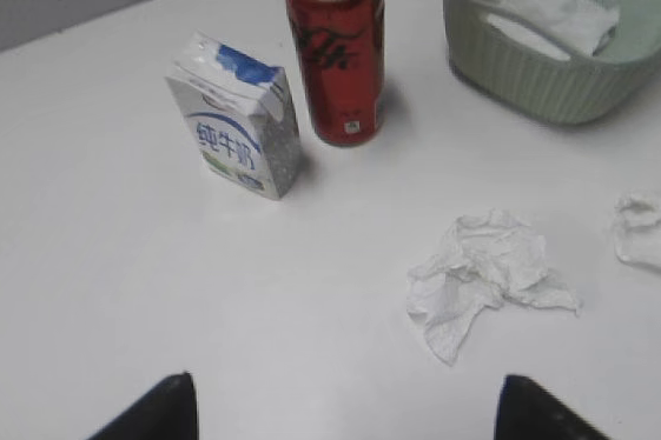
**If the basket at (573, 91) were pushed to the left in the image, would it end up nearer the photo's centre?**
Yes

**Which half, top or bottom, does the basket at (573, 91) occupy after the frame is given a three-quarter turn clockwise?**
Top

